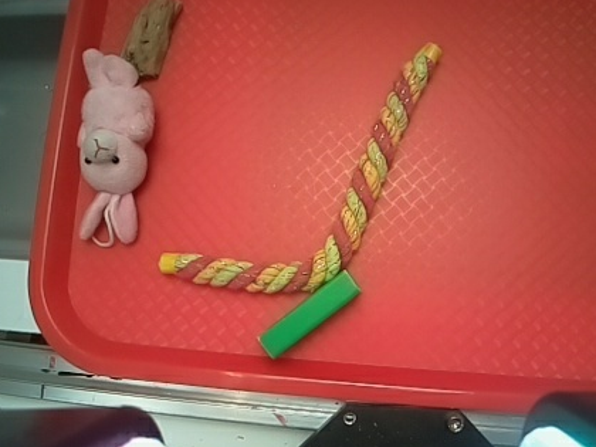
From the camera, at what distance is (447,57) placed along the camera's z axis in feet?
1.02

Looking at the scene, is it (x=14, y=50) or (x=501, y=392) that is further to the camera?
(x=14, y=50)

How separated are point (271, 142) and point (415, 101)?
96mm

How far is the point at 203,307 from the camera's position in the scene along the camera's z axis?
29.9 cm

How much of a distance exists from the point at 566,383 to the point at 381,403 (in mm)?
116

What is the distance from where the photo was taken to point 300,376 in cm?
27.4

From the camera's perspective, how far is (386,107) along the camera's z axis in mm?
303

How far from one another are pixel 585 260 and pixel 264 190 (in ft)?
0.69

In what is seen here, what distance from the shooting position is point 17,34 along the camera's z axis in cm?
36.8

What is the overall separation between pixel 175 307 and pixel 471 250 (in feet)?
0.63

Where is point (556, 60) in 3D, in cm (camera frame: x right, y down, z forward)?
(17.2, -11.0, 30.4)

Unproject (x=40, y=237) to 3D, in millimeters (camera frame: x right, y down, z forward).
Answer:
(-166, 9, 306)

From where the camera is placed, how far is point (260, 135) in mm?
315

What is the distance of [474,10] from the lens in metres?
0.32

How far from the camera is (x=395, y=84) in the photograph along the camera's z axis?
305 mm

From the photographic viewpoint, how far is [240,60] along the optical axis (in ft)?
1.07

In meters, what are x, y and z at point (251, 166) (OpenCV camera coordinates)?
(-0.030, -0.037, 0.311)

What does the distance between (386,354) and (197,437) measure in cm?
13.3

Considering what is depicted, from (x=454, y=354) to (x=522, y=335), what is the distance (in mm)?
44
